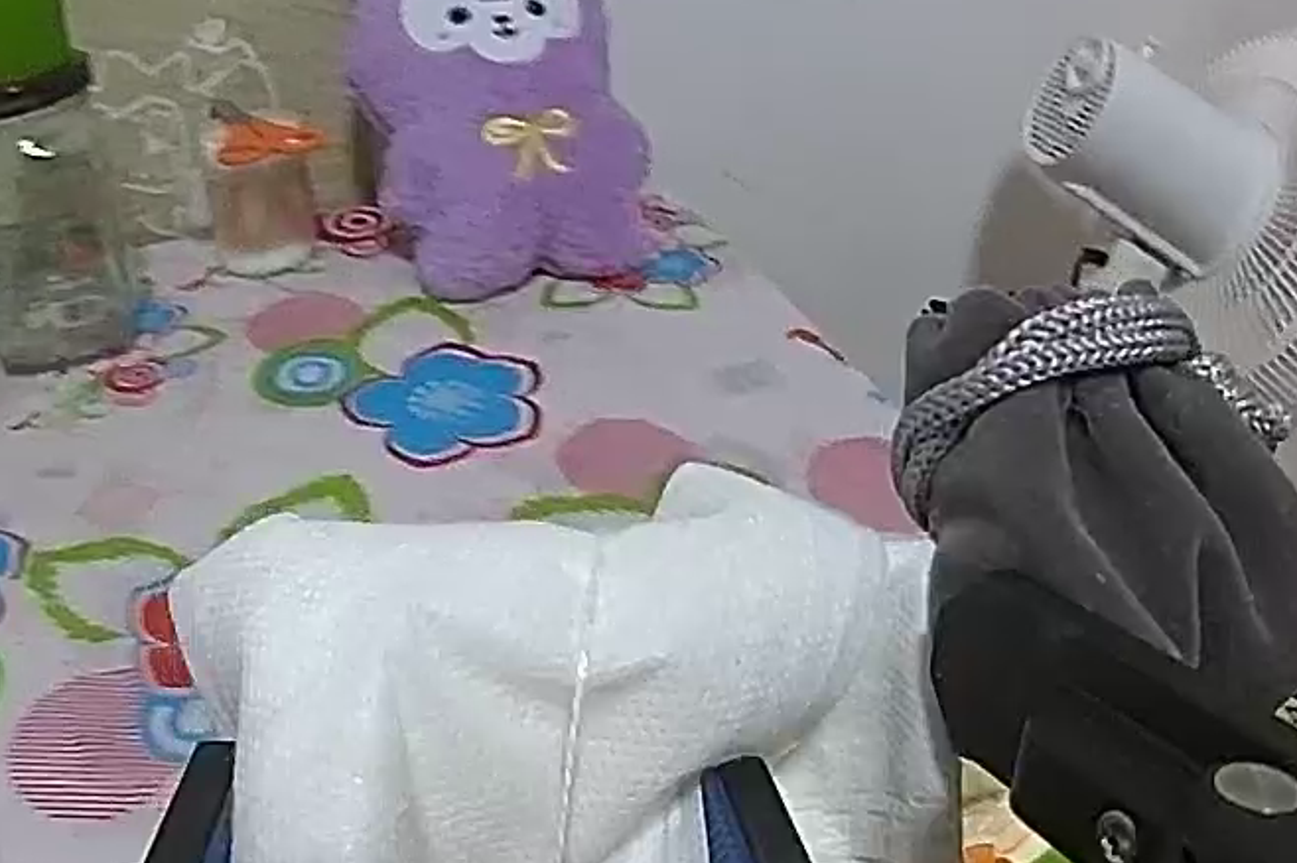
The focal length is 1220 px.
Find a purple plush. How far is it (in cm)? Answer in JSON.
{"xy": [517, 160], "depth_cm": 56.5}
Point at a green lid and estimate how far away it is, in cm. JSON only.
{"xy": [14, 36], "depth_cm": 48.3}
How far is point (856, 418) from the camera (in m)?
0.481
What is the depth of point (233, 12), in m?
0.630
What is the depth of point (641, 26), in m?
0.694
